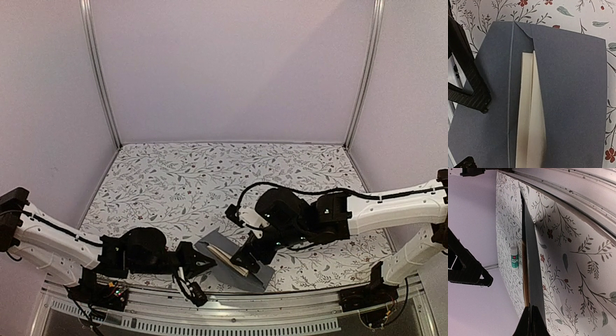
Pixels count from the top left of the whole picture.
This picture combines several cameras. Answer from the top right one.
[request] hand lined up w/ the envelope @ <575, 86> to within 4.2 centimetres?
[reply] yes
